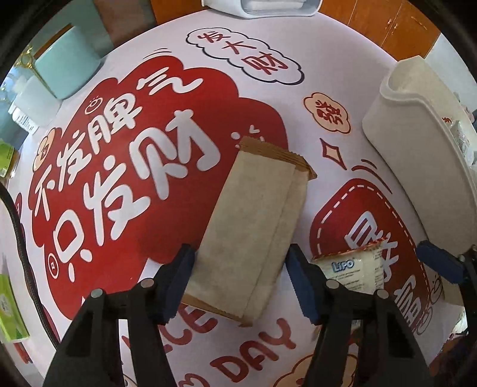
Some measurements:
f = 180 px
### Judging by the image, how wide do you think the tan-brown paper-wrapped rectangular snack pack at (249, 233) is?
5.2 cm

### What distance separates the tan-brown paper-wrapped rectangular snack pack at (249, 233) from the camera?
10.8 cm

